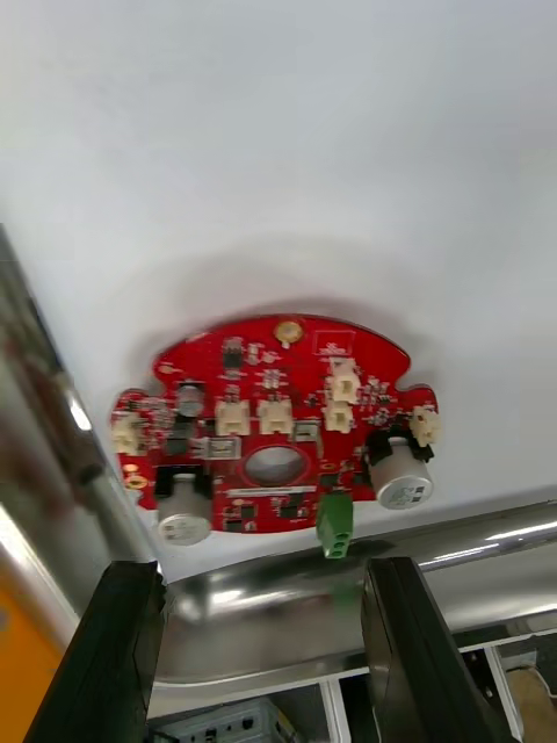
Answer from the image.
The distance from the camera to the silver capacitor at x=397, y=481 is 4.8 inches.
In camera coordinates, the circuit board has a depth of 4.6 inches.
Taking its longest dimension, the green connector measures about 0.8 inches.
The distance from the camera to the green connector is 5.7 inches.
